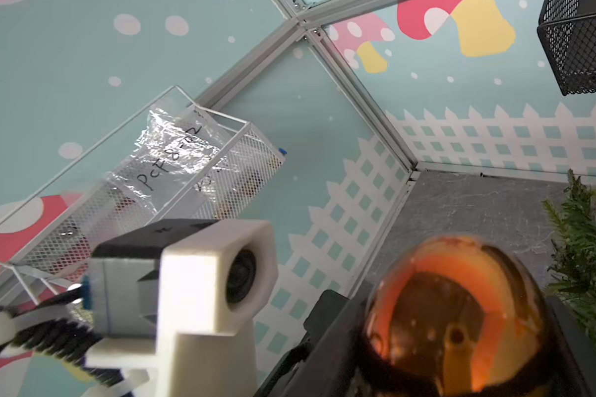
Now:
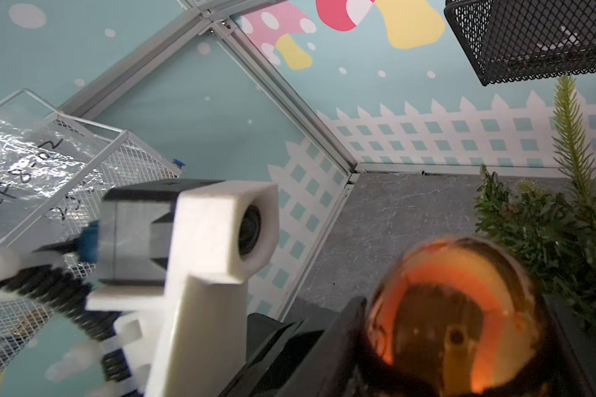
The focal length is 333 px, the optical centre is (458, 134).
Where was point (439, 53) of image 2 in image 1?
[508, 62]
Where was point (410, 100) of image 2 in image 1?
[475, 105]
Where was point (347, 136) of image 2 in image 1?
[411, 135]
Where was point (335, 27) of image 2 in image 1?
[412, 36]
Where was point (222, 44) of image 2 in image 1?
[313, 49]
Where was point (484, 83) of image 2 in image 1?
[564, 93]
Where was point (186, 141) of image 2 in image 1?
[281, 133]
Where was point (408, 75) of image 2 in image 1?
[475, 81]
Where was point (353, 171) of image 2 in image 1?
[414, 169]
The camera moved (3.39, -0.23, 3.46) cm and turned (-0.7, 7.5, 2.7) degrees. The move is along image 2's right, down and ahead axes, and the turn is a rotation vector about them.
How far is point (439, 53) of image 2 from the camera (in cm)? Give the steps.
In image 1: (508, 62)
Lens distortion: small
Without the rotation = (508, 62) rotated by (0.7, -7.5, -2.7) degrees = (461, 57)
Shift in x = 461 - 439 = 22 px
Pixels from centre = 461 - 458 = 3 px
Depth = (focal length · move right - pixels from centre · move ahead) / shift = (333 · 3.39 - 3 · 3.46) / 22 = (1128.87 - 10.38) / 22 = 1118.49 / 22 = 50.8 cm
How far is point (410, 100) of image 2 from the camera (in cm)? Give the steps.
In image 1: (475, 105)
Lens distortion: small
Without the rotation = (475, 105) rotated by (0.7, -7.5, -2.7) degrees = (430, 101)
Shift in x = 430 - 410 = 20 px
Pixels from centre = 430 - 458 = -28 px
Depth = (focal length · move right - pixels from centre · move ahead) / shift = (333 · 3.39 - (-28) · 3.46) / 20 = (1128.87 - (-96.88)) / 20 = 1225.75 / 20 = 61.3 cm
